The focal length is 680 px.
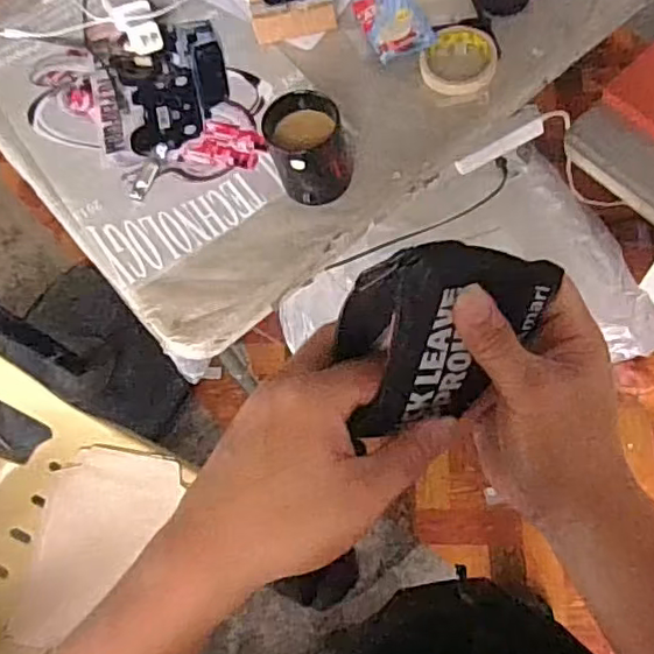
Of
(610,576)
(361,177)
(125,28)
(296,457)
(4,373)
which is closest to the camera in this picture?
(296,457)

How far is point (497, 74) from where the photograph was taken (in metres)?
0.84

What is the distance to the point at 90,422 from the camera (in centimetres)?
107.3

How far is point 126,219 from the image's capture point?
2.715ft

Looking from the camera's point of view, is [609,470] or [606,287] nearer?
[609,470]

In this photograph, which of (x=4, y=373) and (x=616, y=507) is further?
(x=4, y=373)

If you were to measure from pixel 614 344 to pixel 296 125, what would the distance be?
43.8 cm

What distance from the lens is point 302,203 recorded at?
795 mm

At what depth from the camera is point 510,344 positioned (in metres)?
0.31

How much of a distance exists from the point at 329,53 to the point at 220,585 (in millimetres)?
765

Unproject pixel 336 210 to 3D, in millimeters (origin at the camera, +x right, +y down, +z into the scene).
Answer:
(13, -136, 795)

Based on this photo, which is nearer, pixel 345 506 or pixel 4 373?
pixel 345 506

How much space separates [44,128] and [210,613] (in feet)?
2.58

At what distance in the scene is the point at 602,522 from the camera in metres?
0.31

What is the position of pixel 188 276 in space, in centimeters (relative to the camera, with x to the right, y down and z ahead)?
(-15.5, -5.7, 79.1)

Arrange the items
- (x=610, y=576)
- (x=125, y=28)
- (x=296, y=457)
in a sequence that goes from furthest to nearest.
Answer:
(x=125, y=28) > (x=610, y=576) > (x=296, y=457)

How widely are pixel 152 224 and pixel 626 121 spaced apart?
1.760 feet

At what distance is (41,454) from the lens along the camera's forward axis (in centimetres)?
108.3

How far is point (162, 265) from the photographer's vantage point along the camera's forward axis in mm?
797

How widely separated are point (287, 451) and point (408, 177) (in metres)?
0.57

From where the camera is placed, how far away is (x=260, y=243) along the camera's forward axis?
0.80 metres

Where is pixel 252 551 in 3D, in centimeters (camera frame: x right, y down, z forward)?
(-3.0, 9.2, 28.1)

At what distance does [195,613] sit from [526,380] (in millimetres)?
173
